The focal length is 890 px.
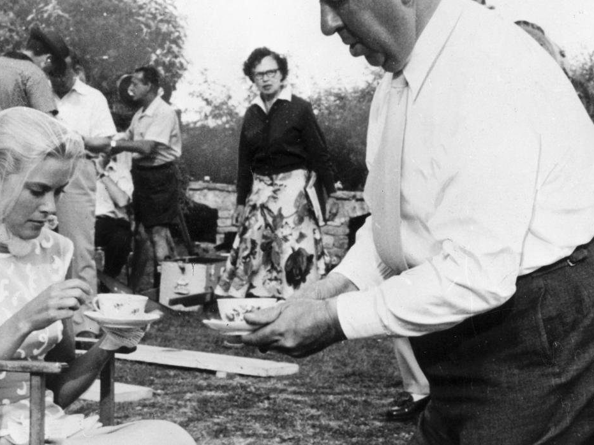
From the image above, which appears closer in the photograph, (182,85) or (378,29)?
(378,29)

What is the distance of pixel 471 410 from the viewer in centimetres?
189

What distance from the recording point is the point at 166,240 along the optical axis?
320 inches

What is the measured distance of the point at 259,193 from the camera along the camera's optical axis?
23.3ft

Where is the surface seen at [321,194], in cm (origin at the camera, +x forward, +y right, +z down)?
(709, 19, -23)

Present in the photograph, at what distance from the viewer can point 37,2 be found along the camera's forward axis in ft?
32.3

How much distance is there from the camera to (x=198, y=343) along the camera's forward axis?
20.7 ft

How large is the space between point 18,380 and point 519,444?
1228 millimetres

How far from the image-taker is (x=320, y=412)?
175 inches

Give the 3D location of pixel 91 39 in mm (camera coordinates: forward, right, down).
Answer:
(9359, -2188, -1954)

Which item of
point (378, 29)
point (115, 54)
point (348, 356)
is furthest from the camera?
point (115, 54)

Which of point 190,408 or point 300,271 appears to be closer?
point 190,408

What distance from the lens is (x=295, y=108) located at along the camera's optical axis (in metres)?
6.86

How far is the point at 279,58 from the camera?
6.85m

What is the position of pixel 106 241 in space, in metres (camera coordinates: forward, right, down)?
(8.08, -1.75, 0.18)

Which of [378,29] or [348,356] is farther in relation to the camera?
[348,356]

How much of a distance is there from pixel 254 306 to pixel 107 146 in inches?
164

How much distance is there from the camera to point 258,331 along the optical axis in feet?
6.38

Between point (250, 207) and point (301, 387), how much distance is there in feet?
8.13

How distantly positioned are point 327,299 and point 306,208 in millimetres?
5095

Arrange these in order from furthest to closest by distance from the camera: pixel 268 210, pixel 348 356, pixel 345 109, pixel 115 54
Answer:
pixel 345 109 > pixel 115 54 > pixel 268 210 > pixel 348 356

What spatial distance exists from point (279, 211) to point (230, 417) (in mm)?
2907

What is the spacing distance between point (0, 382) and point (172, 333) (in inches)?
178
